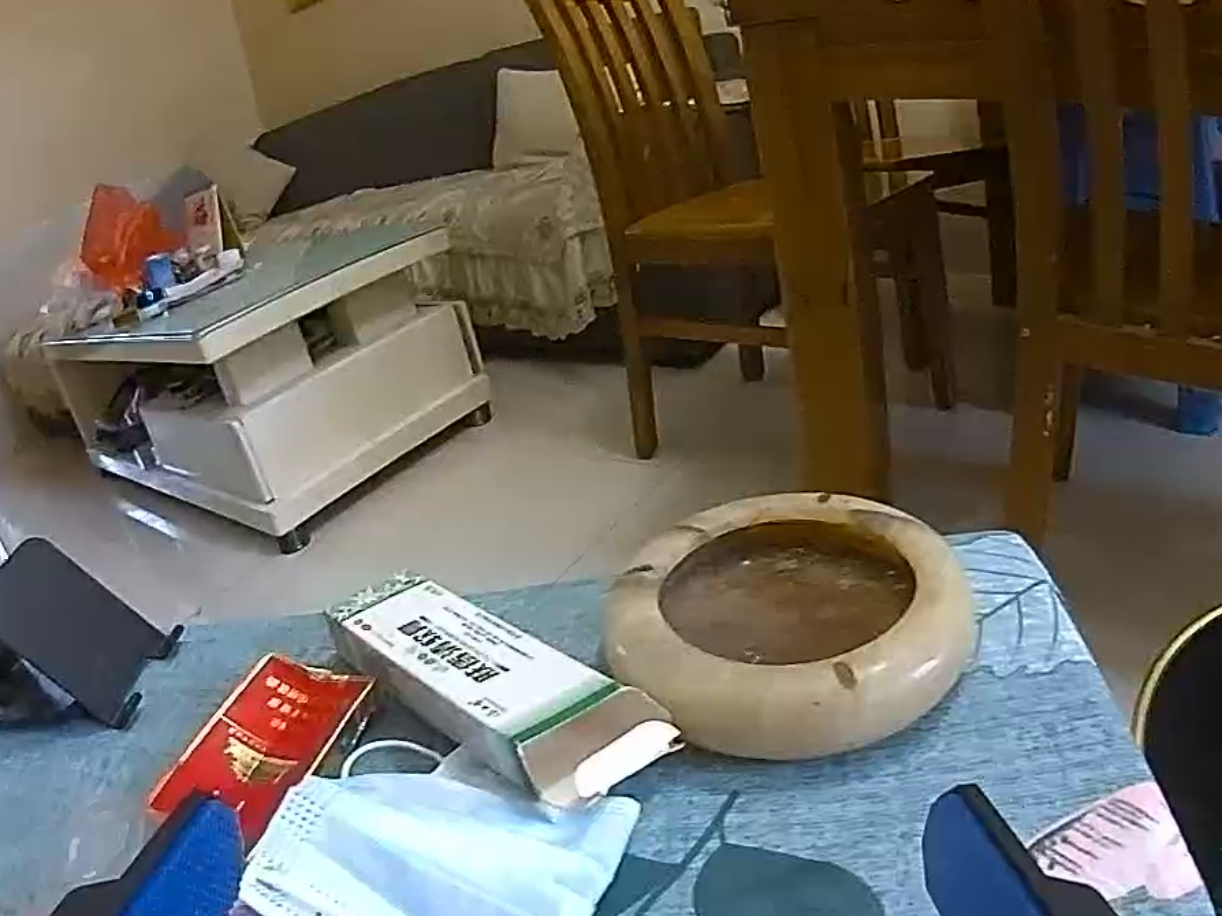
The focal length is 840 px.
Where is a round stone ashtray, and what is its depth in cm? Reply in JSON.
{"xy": [792, 625], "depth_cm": 31.7}
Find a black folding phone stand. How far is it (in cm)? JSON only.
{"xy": [70, 650], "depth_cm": 35.6}
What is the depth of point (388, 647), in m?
0.320
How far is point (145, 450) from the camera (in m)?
1.831
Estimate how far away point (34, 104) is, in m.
2.582
